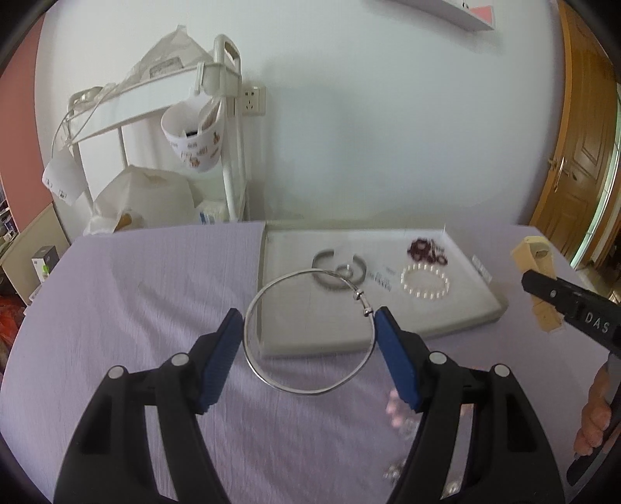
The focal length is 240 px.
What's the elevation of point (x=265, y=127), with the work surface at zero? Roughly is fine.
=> 95 mm
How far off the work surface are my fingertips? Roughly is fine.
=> 95 mm
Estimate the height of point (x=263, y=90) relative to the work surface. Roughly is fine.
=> 203 mm
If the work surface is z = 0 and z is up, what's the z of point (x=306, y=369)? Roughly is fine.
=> 0 mm
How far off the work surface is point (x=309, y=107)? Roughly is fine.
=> 152 mm
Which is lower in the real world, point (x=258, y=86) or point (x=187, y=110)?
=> Point (x=187, y=110)
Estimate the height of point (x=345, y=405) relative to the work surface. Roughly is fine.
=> 0 mm
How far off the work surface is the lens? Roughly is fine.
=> 204 mm
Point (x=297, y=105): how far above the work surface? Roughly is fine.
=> 158 mm
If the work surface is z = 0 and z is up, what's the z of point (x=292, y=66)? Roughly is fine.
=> 274 mm
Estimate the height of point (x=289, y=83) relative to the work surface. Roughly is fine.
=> 223 mm
